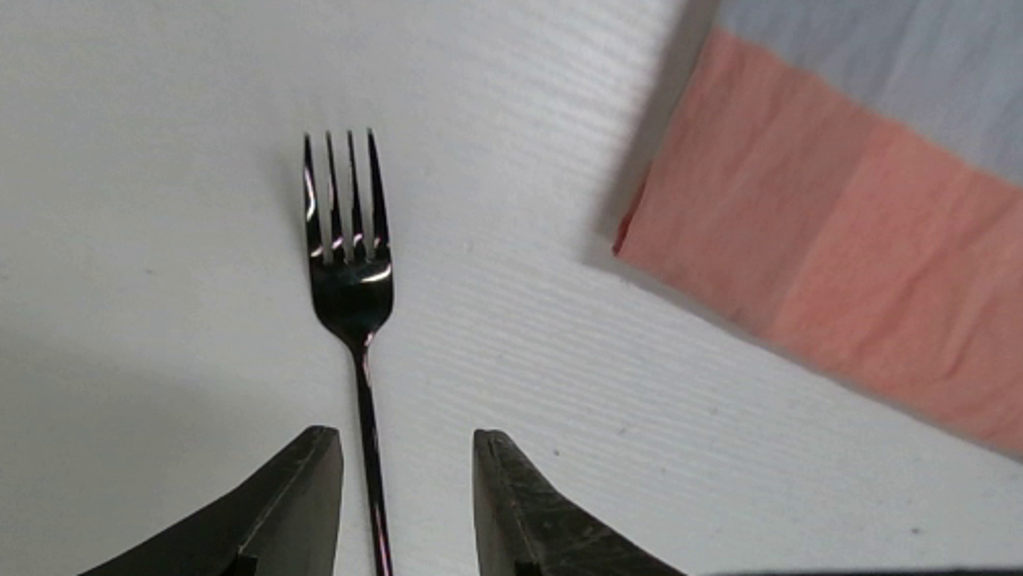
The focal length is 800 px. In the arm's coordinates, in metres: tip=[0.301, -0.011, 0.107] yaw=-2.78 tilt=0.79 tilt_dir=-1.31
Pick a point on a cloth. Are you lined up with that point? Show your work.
Cloth: at (859, 192)
Where the gripper would land if lowered straight down: (382, 380)
Offset right in the image ≈ 0.141 m
Offset up in the image ≈ 0.054 m
Image right, in the arm's axes = (cos(yaw), sin(yaw)) = (cos(-2.78), sin(-2.78)) = (-0.935, -0.354)
Image up, in the arm's axes = (-sin(yaw), cos(yaw)) = (0.354, -0.935)
Move = offset right × image right + offset up × image up = 0.141 × (-0.935, -0.354) + 0.054 × (0.354, -0.935) = (-0.113, -0.100) m
New position = tip + move = (0.301, -0.011) + (-0.113, -0.100) = (0.188, -0.111) m
Distance to move = √((-0.113)² + (-0.100)²) = 0.151 m
Lined up (within 0.02 m)? 0.151 ≥ 0.02, so no
